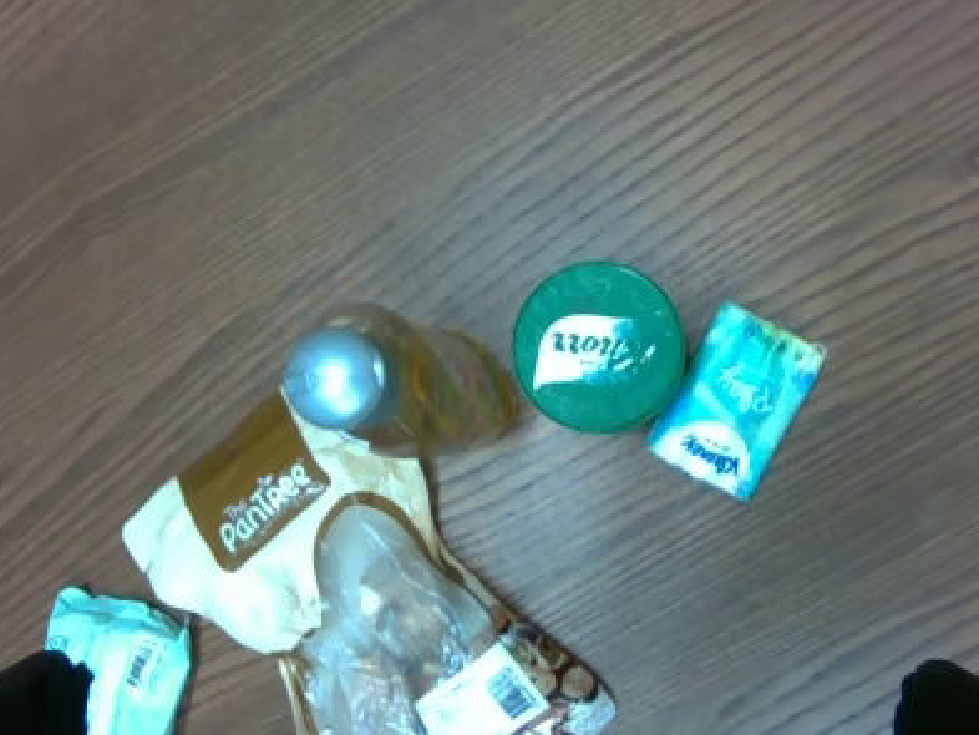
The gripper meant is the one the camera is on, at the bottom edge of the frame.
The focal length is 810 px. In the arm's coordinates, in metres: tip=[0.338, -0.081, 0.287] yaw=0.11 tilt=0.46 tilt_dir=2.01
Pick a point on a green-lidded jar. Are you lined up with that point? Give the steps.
Green-lidded jar: at (601, 345)
Where the gripper would land: (614, 479)
Error right in the picture ≈ -0.002 m
Error up in the picture ≈ 0.058 m
Picture right, in the arm's axes = (cos(yaw), sin(yaw)) = (cos(0.11), sin(0.11)) = (0.994, 0.110)
Picture up, in the arm's axes = (-sin(yaw), cos(yaw)) = (-0.110, 0.994)
Move = error right * picture right + error up * picture up = -0.002 * (0.994, 0.110) + 0.058 * (-0.110, 0.994) = (-0.008, 0.057) m
New position = tip + move = (0.338, -0.081) + (-0.008, 0.057) = (0.330, -0.024) m
Length of the move = sqrt((-0.008)^2 + 0.057^2) = 0.058 m
Lined up (within 0.02 m)? 0.058 >= 0.02, so no
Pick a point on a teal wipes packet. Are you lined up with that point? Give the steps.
Teal wipes packet: at (716, 434)
Where the gripper would land: (614, 479)
Error right in the picture ≈ 0.045 m
Error up in the picture ≈ 0.022 m
Picture right, in the arm's axes = (cos(yaw), sin(yaw)) = (cos(0.11), sin(0.11)) = (0.994, 0.110)
Picture up, in the arm's axes = (-sin(yaw), cos(yaw)) = (-0.110, 0.994)
Move = error right * picture right + error up * picture up = 0.045 * (0.994, 0.110) + 0.022 * (-0.110, 0.994) = (0.042, 0.027) m
New position = tip + move = (0.338, -0.081) + (0.042, 0.027) = (0.380, -0.054) m
Length of the move = sqrt(0.042^2 + 0.027^2) = 0.050 m
Lined up (within 0.02 m)? 0.050 >= 0.02, so no
